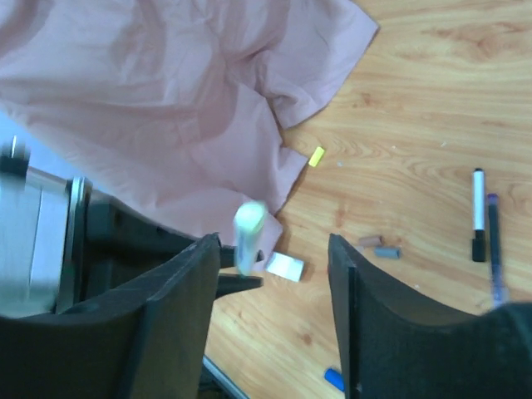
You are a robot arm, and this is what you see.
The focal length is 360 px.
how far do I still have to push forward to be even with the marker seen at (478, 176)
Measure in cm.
19.1 centimeters
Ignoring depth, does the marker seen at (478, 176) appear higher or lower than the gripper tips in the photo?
higher
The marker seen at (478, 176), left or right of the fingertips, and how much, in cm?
21.6 centimeters to the right
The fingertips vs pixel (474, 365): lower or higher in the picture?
higher
